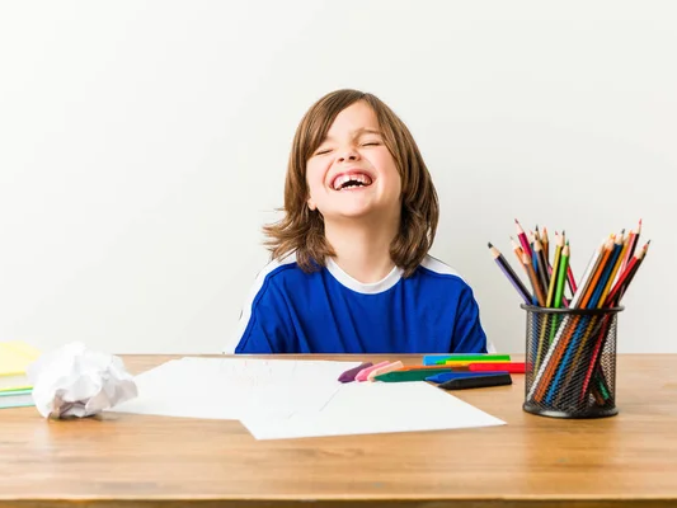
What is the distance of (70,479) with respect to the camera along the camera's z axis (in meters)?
0.58

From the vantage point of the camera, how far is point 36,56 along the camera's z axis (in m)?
1.91

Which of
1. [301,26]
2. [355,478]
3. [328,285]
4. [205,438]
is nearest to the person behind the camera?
[355,478]

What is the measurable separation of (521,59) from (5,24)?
3.82ft

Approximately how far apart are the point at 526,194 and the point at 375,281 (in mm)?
521

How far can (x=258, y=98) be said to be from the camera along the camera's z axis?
188 centimetres

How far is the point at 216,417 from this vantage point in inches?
30.2

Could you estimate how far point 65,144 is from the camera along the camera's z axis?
1914 mm

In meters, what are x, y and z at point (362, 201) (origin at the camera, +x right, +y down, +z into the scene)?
(0.04, -0.09, 1.48)

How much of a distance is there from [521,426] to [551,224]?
4.03 ft

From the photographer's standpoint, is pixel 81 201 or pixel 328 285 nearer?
pixel 328 285

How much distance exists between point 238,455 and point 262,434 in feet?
0.20

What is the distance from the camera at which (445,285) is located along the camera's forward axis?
5.08ft

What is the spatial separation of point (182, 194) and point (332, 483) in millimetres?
1410

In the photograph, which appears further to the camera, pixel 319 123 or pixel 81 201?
pixel 81 201

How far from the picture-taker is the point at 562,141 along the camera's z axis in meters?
1.88

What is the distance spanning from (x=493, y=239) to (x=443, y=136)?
0.26 metres

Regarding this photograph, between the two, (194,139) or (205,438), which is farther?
(194,139)

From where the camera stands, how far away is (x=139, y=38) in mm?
1904

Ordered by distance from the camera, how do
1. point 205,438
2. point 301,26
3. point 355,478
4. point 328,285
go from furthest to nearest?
point 301,26, point 328,285, point 205,438, point 355,478

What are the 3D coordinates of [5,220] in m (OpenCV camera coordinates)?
(-0.76, -0.08, 1.94)

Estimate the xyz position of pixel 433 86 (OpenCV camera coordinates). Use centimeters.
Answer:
(21, -37, 186)

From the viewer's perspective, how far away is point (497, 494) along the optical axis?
1.77 feet
